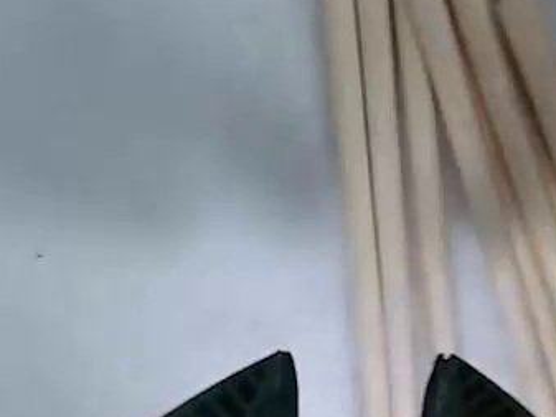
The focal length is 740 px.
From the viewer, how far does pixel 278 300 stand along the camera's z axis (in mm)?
157

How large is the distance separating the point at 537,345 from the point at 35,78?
0.12 m

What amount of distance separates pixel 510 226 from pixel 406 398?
0.04 meters

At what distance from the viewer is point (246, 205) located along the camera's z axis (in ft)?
0.50

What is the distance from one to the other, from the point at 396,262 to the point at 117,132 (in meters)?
0.06

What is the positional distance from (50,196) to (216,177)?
33mm

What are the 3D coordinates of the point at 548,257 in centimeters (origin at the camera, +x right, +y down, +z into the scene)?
(5.6, 1.0, 15.0)

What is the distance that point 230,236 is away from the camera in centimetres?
15.4

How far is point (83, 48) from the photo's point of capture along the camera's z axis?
14.5 centimetres

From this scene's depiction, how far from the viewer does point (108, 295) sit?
158 mm

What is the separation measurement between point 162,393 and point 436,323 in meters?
0.06

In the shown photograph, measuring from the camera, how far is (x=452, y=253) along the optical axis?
0.15 m

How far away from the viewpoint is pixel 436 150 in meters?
0.15

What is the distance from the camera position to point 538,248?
0.15 meters

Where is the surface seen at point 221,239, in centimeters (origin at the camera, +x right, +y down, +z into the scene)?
(-1.2, 0.6, 15.4)

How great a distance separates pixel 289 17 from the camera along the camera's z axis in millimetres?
143

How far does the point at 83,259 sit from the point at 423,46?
80 millimetres

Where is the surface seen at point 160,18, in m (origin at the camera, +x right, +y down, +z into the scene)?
(-0.022, -0.035, 0.144)
